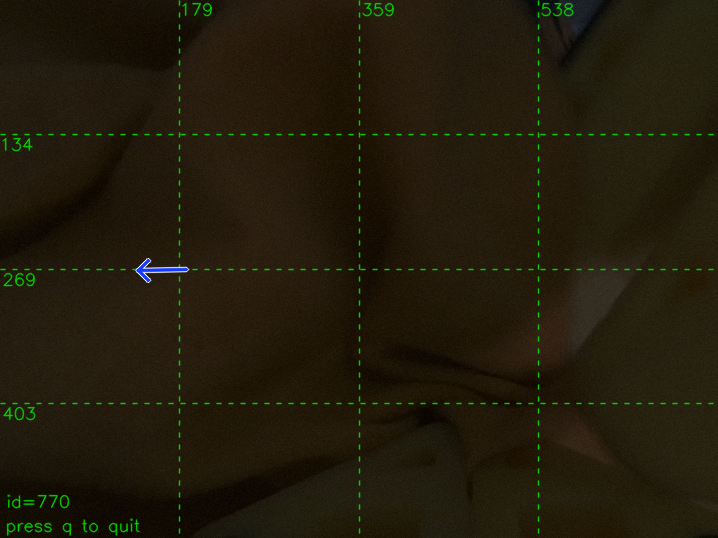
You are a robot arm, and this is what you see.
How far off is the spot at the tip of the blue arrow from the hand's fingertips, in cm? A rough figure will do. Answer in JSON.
{"answer_cm": 5}
